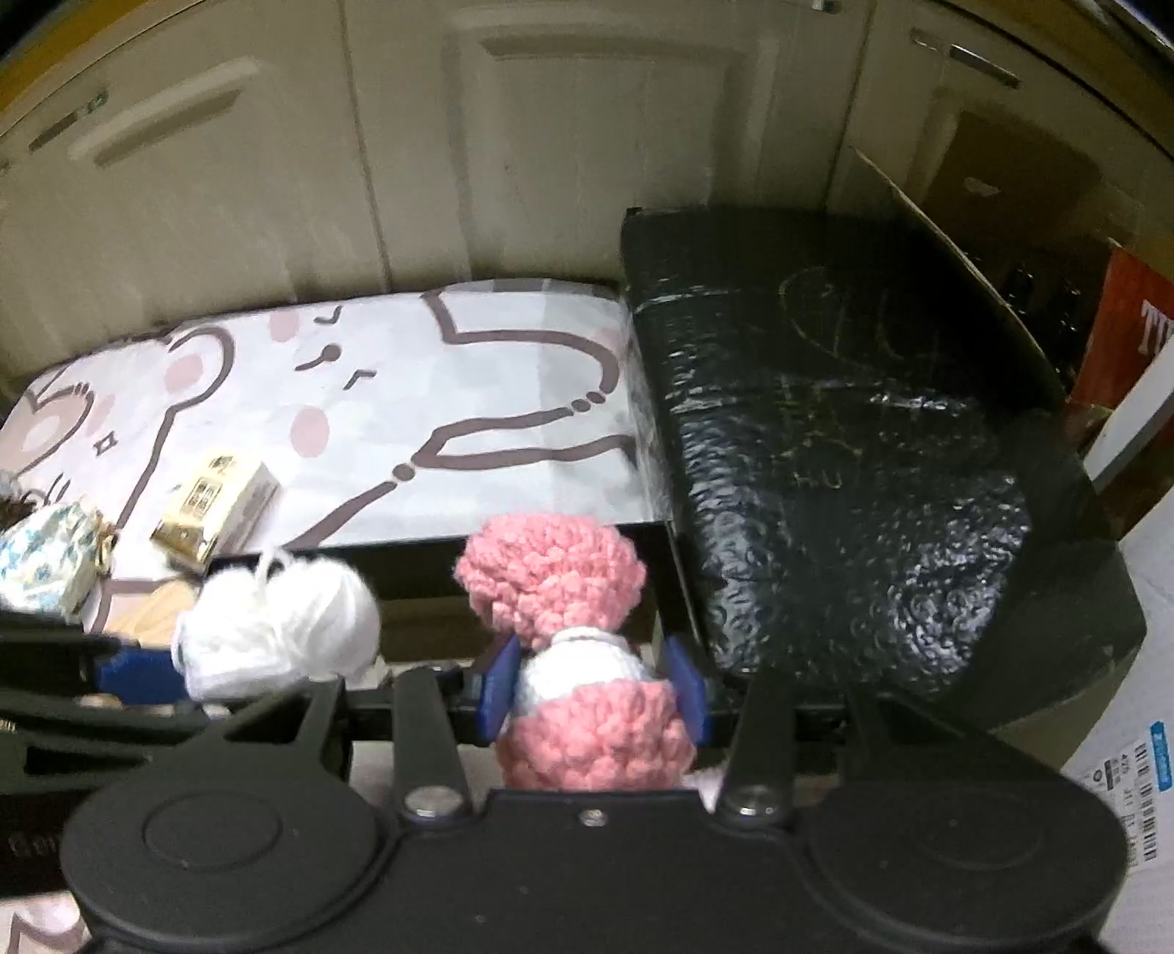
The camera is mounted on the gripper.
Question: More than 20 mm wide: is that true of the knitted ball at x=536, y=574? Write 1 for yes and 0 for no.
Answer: 1

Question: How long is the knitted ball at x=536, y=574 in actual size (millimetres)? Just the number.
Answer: 48

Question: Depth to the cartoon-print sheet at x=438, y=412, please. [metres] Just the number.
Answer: 0.334

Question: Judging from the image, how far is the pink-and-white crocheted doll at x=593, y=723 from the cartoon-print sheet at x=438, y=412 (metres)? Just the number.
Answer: 0.269

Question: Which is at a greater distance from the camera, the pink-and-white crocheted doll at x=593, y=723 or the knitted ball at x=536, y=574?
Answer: knitted ball

